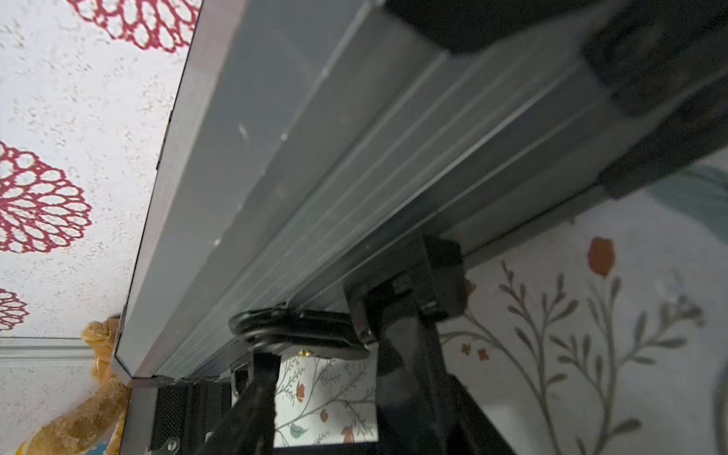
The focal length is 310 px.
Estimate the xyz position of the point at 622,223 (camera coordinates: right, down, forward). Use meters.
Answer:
(0.071, -0.001, 0.089)

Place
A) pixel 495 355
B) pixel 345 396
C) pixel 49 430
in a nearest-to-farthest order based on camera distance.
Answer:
pixel 495 355 → pixel 345 396 → pixel 49 430

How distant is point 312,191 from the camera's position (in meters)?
0.065

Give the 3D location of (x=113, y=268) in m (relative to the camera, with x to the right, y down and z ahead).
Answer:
(-0.444, 0.067, 0.543)

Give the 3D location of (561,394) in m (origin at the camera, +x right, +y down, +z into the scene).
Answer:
(0.056, 0.044, 0.093)

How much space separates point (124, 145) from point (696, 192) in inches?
20.27

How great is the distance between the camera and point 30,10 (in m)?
0.280

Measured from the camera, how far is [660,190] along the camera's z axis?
83 mm

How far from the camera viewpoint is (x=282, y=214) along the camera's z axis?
0.230ft

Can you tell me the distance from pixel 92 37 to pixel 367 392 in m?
0.412

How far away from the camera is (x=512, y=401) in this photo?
0.338ft

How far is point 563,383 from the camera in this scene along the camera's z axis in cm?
9.3

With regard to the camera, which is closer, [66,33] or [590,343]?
[590,343]

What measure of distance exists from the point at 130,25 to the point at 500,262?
408 millimetres

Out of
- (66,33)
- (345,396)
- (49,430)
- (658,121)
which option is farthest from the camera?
(49,430)

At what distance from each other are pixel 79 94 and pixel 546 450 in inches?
19.43

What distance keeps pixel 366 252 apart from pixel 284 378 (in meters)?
0.172

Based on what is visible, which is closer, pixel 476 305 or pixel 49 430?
pixel 476 305

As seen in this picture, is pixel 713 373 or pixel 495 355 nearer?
pixel 713 373

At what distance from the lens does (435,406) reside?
0.077 meters

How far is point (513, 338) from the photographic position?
0.348 feet

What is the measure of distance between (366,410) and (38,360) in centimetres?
83.7

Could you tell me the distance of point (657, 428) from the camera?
0.253 feet
